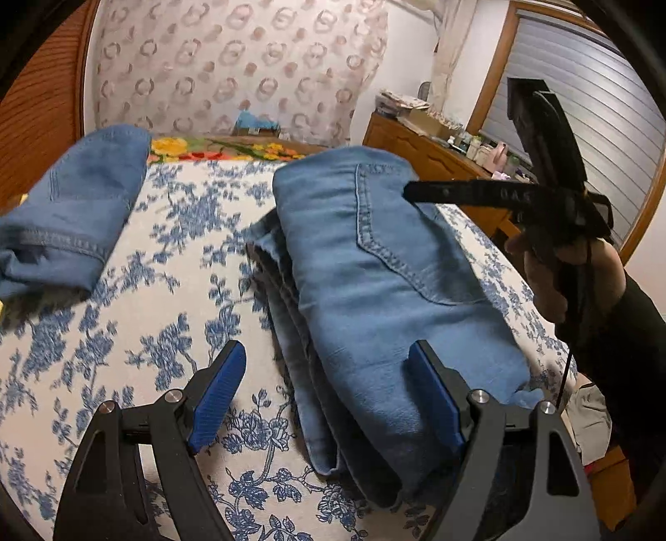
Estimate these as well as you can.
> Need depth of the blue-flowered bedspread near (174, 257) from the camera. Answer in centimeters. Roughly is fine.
19 centimeters.
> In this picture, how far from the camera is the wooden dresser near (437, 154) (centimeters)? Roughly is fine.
143 centimeters.
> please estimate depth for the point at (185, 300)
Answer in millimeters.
166 millimeters.
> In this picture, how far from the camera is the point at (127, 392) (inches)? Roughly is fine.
4 inches.
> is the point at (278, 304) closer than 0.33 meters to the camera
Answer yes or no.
Yes.
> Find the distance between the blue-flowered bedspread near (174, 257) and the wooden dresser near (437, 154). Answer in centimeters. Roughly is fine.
171 centimeters.
